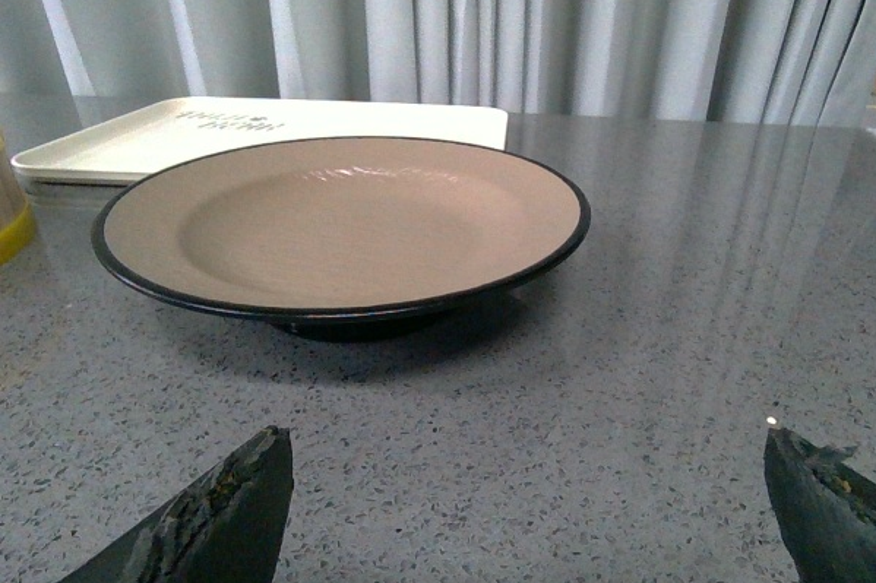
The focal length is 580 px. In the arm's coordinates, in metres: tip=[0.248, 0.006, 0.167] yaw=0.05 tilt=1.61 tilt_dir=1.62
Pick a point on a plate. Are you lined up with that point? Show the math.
Plate: at (307, 234)
Spot straight below the gripper: below the image
Gap right in the image ≈ -0.095 m
Gap up in the image ≈ 0.217 m
Image right, in the arm's axes = (cos(yaw), sin(yaw)) = (cos(0.05), sin(0.05)) = (0.999, 0.050)
Image up, in the arm's axes = (-sin(yaw), cos(yaw)) = (-0.050, 0.999)
Move = gap right * image right + gap up * image up = -0.095 * (0.999, 0.050) + 0.217 * (-0.050, 0.999) = (-0.106, 0.212) m
New position = tip + move = (0.248, 0.006) + (-0.106, 0.212) = (0.142, 0.218) m
Distance to move = sqrt((-0.106)^2 + 0.212^2) = 0.237 m
Lined up (within 0.02 m)? 0.237 >= 0.02, so no
